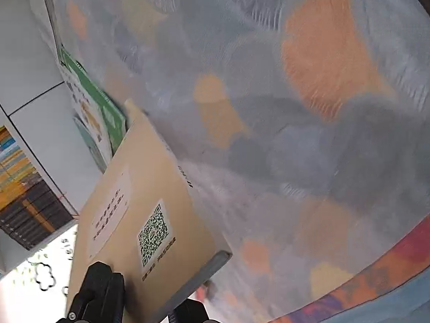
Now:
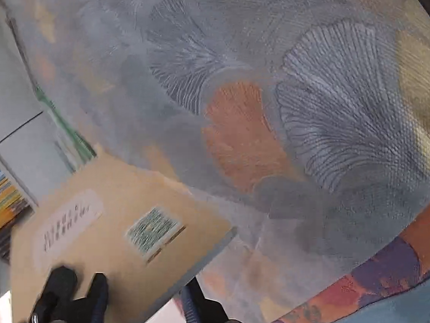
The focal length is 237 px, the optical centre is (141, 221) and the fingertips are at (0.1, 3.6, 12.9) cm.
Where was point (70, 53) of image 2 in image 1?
out of view
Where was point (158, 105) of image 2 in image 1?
[226, 26]
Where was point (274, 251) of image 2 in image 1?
[351, 196]
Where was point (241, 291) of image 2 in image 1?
[290, 258]
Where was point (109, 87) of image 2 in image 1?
[161, 17]
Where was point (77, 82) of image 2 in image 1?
[117, 25]
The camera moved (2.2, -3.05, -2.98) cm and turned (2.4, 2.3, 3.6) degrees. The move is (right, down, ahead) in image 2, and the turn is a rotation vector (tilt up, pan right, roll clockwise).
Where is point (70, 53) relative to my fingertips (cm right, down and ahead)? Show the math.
Match in image 1: out of view, so can't triangulate
Estimated depth ≈ 14.7 cm
Right of the camera ≈ -5.7 cm
Down from the camera ≈ -13.3 cm
Offset = (right, down, depth) − fingertips = (-5.7, -13.3, 14.7) − (0.1, 3.6, 12.9) = (-5.8, -16.9, 1.8) cm
Between the fingers? no
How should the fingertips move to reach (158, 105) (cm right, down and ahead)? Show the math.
Match in image 1: (226, 26)
Lens distortion: too large to triangulate
Estimated depth ≈ 11.3 cm
Right of the camera ≈ 0.8 cm
Down from the camera ≈ -6.1 cm
Offset = (right, down, depth) − fingertips = (0.8, -6.1, 11.3) − (0.1, 3.6, 12.9) = (0.7, -9.7, -1.6) cm
Between the fingers? no
